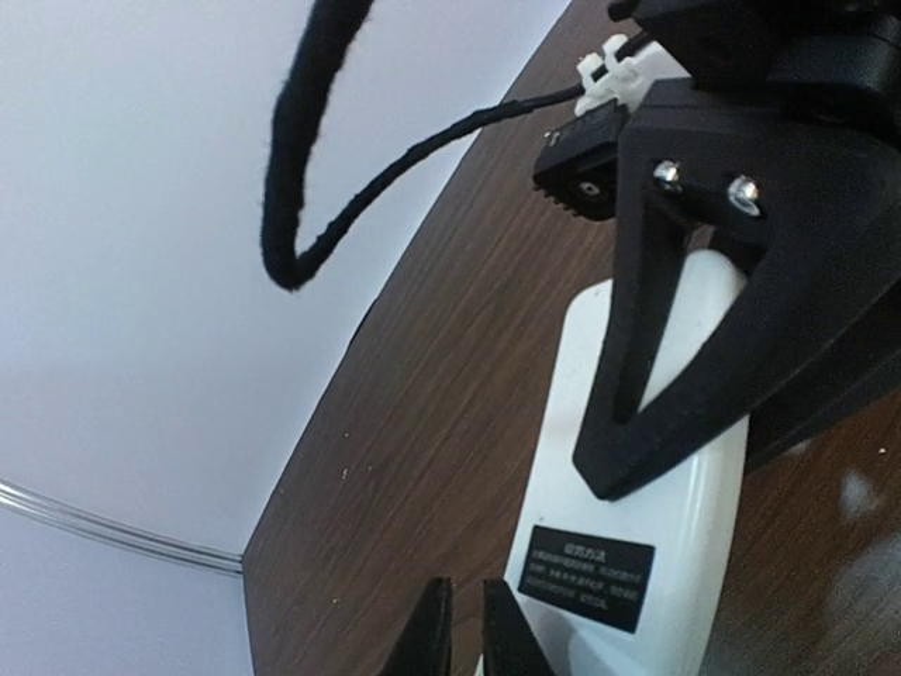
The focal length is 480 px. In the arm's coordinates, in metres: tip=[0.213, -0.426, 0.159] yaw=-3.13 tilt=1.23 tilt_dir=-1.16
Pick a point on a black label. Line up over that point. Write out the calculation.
Black label: pixel (589, 576)
Spot straight below the gripper: (714, 601)
Gap right in the image ~ 0.023 m (measured parallel to the ground, though from here the point appears left of the landing spot)
Gap up in the image ~ 0.002 m
Image right, in the arm's axes = (cos(yaw), sin(yaw)) = (cos(-3.13), sin(-3.13)) = (-1.000, -0.012)
Image up, in the arm's axes = (-sin(yaw), cos(yaw)) = (0.012, -1.000)
Move = gap right * image right + gap up * image up = 0.023 * (-1.000, -0.012) + 0.002 * (0.012, -1.000) = (-0.023, -0.002) m
Goal = tip + move = (0.213, -0.426) + (-0.023, -0.002) = (0.190, -0.428) m
Distance to move = sqrt((-0.023)**2 + (-0.002)**2) = 0.023 m
Lined up before moving (within 0.02 m)? 0.023 >= 0.02, so no
